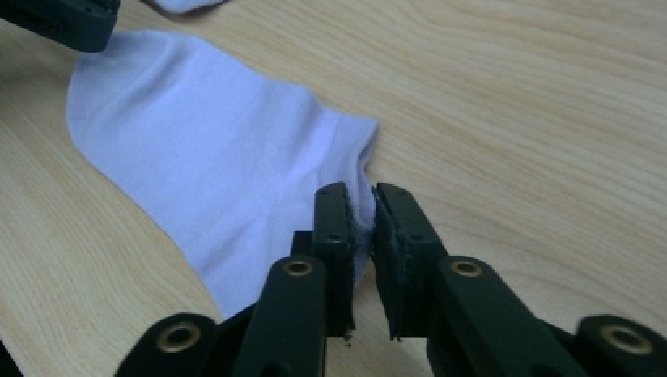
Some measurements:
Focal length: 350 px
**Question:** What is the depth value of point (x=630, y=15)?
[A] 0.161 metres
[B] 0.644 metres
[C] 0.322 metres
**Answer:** A

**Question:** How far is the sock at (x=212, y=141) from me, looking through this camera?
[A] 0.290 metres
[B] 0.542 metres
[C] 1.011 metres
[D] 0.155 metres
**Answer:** D

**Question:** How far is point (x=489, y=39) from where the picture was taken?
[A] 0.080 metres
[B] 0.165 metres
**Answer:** B

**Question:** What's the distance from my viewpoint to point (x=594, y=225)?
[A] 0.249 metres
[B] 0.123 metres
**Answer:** B

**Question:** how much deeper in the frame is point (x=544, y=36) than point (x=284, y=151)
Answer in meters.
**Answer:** 0.025 metres

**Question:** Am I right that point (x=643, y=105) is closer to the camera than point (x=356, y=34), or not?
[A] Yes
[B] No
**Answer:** A

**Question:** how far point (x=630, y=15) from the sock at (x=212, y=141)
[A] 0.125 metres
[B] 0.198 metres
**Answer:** B

